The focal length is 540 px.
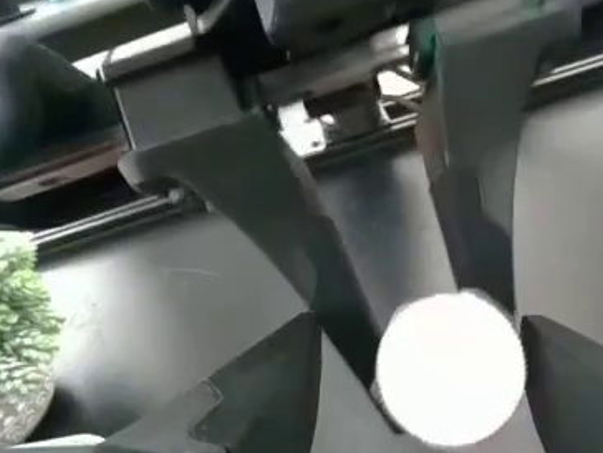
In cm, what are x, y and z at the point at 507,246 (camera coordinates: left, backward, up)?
(-4.4, -10.9, -0.4)

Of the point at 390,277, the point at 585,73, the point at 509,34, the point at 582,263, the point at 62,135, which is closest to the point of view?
the point at 509,34

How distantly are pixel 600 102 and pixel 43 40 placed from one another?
2.160 feet

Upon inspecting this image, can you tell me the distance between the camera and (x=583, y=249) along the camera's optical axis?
1.091ft

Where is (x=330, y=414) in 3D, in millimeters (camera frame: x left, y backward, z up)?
(-17, -301, -106)

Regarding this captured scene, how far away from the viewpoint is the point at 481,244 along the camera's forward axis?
10.9 cm

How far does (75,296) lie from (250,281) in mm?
157

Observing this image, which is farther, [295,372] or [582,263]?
[582,263]

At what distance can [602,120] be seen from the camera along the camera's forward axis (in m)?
0.434

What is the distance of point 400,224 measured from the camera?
0.409 m

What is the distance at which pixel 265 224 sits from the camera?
0.366 feet

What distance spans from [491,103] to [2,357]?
1.016 feet

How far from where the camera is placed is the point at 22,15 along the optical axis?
74.6 centimetres

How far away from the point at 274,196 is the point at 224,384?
0.044 meters

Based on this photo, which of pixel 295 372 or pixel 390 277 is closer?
pixel 295 372

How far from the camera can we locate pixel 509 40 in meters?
0.095

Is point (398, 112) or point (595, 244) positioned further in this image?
point (398, 112)

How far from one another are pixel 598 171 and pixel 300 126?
0.939ft

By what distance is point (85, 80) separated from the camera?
0.408 ft

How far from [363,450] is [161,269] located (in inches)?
9.73

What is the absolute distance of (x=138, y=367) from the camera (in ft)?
1.245

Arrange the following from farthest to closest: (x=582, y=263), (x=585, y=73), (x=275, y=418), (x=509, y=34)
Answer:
1. (x=585, y=73)
2. (x=582, y=263)
3. (x=509, y=34)
4. (x=275, y=418)

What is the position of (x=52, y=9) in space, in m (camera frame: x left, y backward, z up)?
(0.315, -0.741, 0.278)
